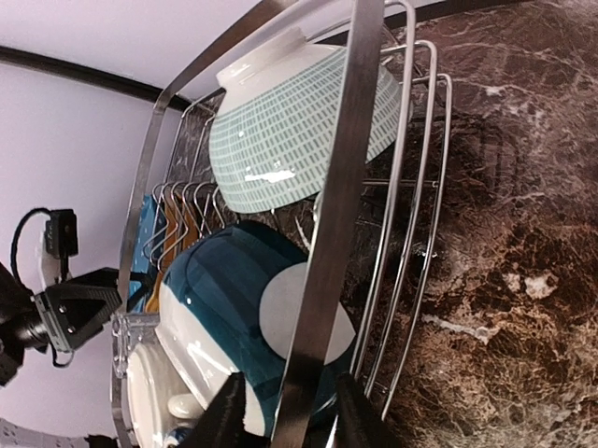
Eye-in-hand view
For the point at (x=436, y=170) and the point at (x=51, y=88), whose distance to the camera is larger? the point at (x=51, y=88)
Camera-to-point at (x=410, y=343) range, in cm? A rough figure will do. about 17 cm
Compare the point at (x=178, y=28) with the point at (x=434, y=428): which one is closer to the camera? the point at (x=434, y=428)
How far off is the point at (x=436, y=170) from the point at (x=178, y=28), in cm? A rough figure will do. about 36 cm
How far is the point at (x=51, y=88) away from the point at (x=134, y=161), in cm? A rough figure will do. about 26 cm
Less than 42 cm from the camera: is that where the point at (x=134, y=161) is? no
Give the depth of the point at (x=498, y=291) relative to the camera. In cm, please. A rough figure will do. about 13 cm
